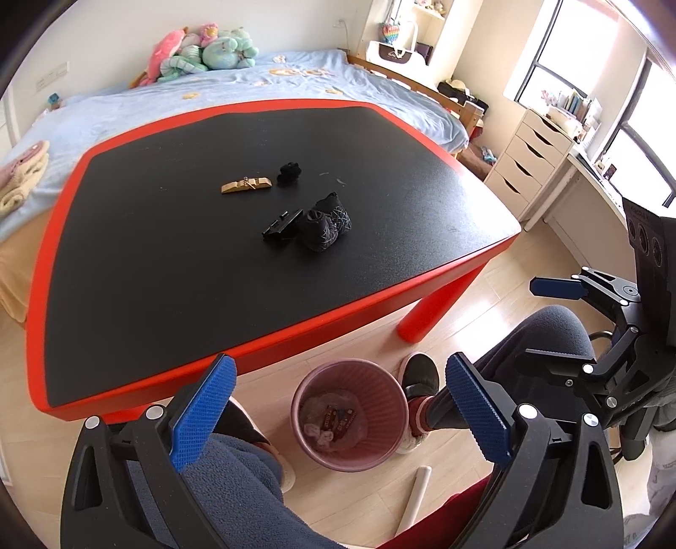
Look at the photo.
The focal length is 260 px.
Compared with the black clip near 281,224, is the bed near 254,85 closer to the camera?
no
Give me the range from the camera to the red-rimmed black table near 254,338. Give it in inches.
approximately 7.3 inches
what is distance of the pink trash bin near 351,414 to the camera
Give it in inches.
approximately 22.6 inches
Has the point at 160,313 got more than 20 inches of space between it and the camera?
no
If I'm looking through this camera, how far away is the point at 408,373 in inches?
approximately 25.4 inches
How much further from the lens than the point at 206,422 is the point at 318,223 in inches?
approximately 5.4 inches
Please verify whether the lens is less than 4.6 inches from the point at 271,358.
no
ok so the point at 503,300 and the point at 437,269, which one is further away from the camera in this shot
the point at 503,300
